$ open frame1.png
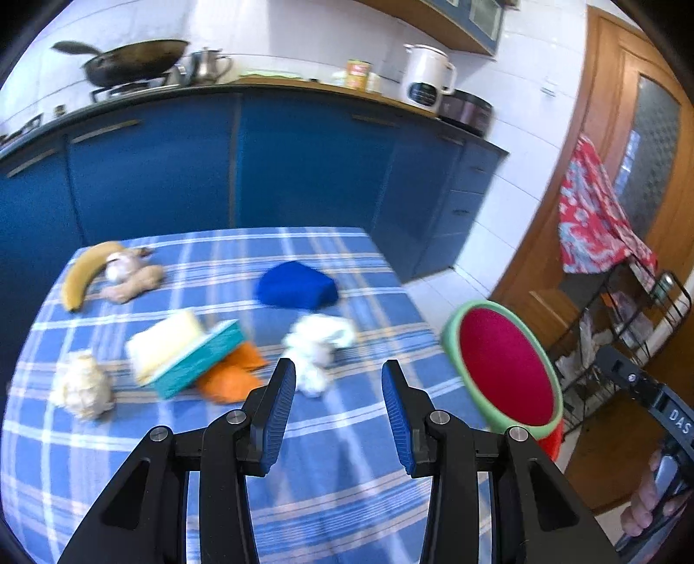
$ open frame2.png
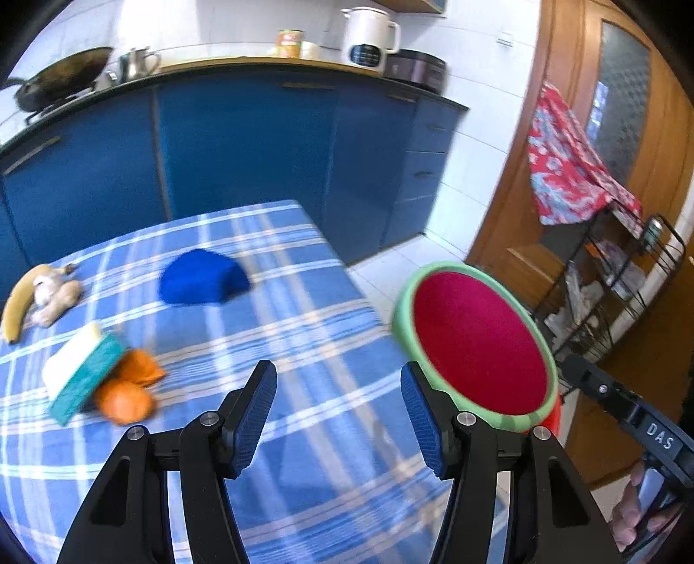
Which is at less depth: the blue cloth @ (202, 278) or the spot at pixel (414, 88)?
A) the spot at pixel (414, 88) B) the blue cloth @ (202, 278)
B
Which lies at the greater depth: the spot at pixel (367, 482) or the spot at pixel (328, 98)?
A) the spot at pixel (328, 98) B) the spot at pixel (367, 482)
A
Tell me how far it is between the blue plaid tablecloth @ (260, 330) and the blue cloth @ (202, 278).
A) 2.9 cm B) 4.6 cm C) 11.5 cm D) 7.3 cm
D
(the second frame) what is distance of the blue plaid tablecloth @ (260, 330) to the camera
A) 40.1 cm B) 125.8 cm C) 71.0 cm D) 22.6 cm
D
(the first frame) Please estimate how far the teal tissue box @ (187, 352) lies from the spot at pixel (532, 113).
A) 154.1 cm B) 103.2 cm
A
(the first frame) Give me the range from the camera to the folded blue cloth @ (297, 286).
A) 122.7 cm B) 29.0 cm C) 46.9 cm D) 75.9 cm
B
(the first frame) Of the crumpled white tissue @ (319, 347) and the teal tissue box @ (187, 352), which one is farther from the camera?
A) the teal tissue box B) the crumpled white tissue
B
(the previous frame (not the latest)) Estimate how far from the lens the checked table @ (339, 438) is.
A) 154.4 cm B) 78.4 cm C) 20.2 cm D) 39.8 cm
C
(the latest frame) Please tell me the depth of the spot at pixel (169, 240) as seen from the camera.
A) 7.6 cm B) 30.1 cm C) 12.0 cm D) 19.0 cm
B
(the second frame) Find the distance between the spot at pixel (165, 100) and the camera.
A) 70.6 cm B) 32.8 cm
B
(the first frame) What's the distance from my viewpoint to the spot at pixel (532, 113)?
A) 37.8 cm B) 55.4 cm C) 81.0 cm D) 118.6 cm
C
